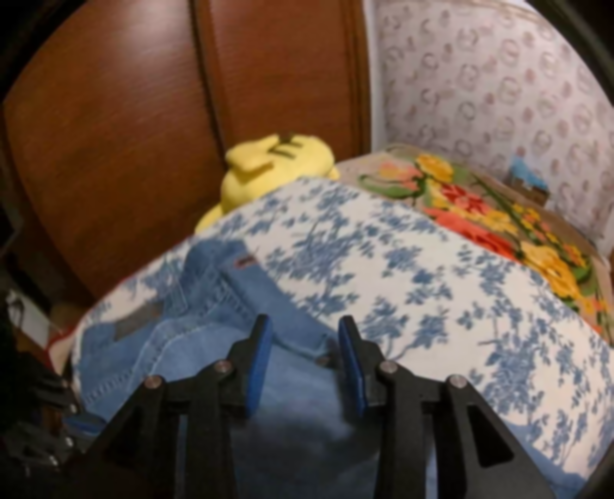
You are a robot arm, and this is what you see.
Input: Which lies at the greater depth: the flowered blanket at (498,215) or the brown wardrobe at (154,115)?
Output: flowered blanket
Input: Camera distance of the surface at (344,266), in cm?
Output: 23
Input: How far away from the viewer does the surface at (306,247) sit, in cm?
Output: 26
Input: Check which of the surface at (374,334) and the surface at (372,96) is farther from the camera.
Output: surface at (372,96)
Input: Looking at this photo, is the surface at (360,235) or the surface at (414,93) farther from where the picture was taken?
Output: surface at (414,93)
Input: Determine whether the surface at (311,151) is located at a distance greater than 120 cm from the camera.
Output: no
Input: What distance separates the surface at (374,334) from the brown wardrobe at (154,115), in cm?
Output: 75
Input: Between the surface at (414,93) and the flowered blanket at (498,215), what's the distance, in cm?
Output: 132
